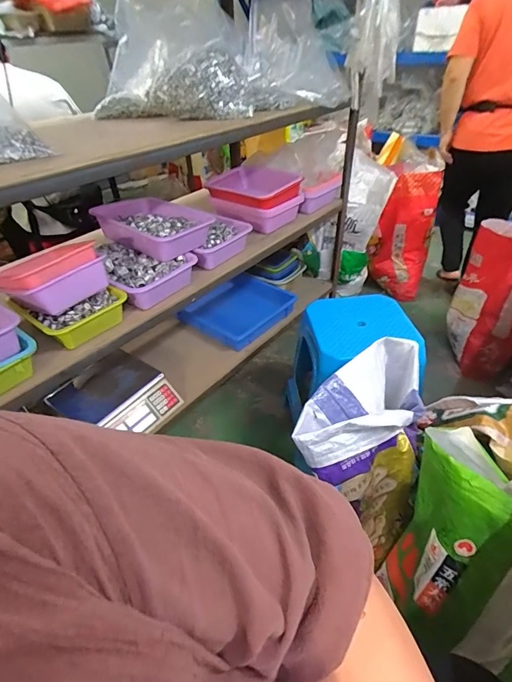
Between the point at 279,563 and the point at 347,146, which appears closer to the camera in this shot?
the point at 279,563

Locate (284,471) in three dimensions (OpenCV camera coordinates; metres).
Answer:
(0.019, 0.087, 0.252)

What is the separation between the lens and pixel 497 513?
20.05 inches

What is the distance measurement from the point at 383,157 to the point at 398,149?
0.10 m

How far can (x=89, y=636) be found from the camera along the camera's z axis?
12.5 cm

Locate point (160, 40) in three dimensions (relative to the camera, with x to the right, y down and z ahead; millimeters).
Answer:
(-257, -811, 1009)

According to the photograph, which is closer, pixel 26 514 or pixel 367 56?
pixel 26 514

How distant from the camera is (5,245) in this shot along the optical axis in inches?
92.14

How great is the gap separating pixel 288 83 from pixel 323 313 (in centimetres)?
71.6

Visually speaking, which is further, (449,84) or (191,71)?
(449,84)

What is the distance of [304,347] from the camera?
4.136 feet

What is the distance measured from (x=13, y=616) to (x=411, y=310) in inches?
79.43

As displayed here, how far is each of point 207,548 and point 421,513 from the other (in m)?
0.61

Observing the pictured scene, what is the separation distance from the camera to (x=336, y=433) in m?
0.75

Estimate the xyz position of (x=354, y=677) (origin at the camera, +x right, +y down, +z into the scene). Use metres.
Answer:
(0.057, 0.193, 0.218)

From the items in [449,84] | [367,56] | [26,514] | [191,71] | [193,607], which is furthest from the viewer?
[449,84]

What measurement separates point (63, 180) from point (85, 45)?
1.84 m

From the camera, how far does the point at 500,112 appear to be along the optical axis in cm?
140.3

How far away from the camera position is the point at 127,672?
0.453 ft

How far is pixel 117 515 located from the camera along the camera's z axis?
149 mm

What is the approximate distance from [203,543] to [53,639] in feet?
0.23

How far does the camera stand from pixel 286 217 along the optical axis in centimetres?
131.1

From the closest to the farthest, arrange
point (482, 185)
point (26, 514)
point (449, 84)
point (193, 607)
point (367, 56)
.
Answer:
point (26, 514)
point (193, 607)
point (367, 56)
point (449, 84)
point (482, 185)
